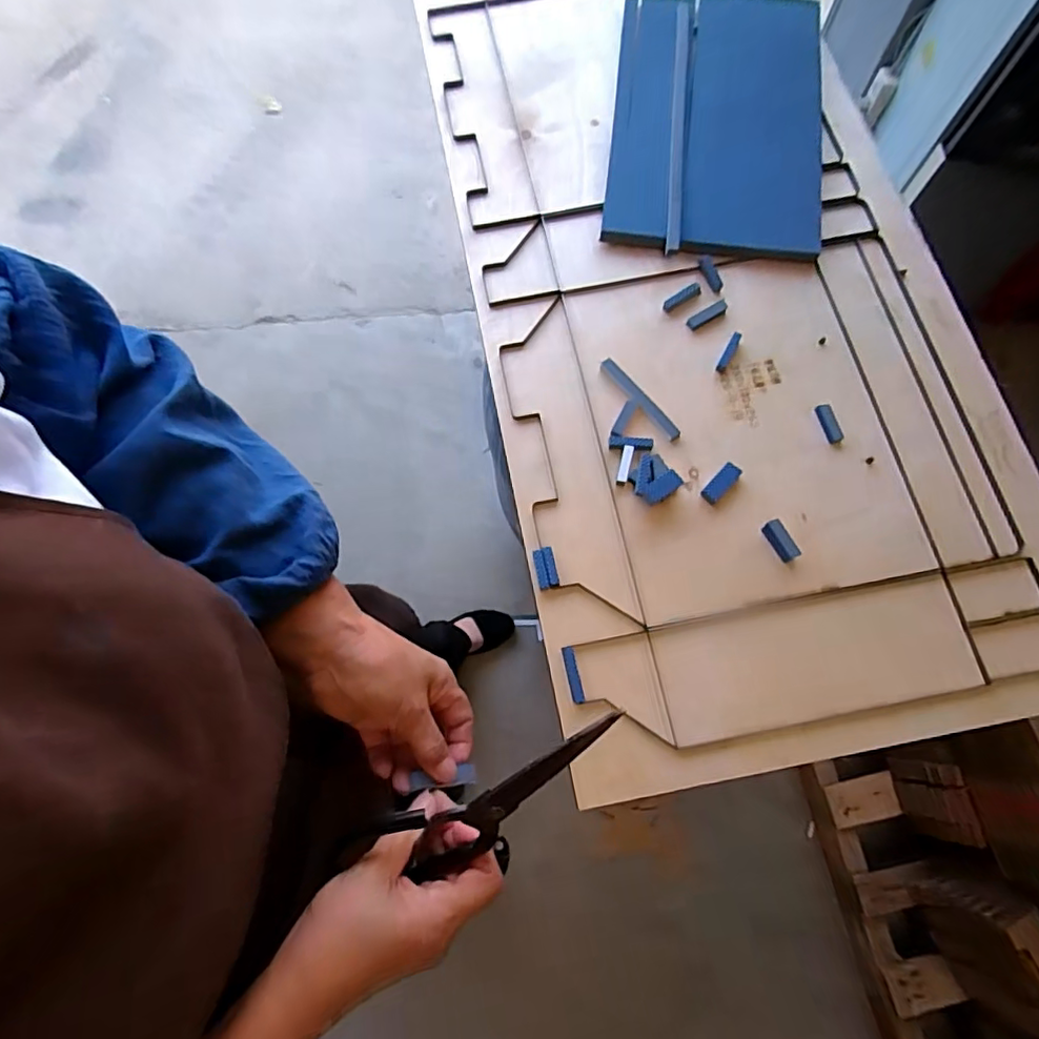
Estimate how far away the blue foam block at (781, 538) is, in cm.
52.7
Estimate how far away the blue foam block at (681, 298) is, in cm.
61.0
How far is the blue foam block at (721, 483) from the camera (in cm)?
55.0
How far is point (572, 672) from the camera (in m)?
0.502
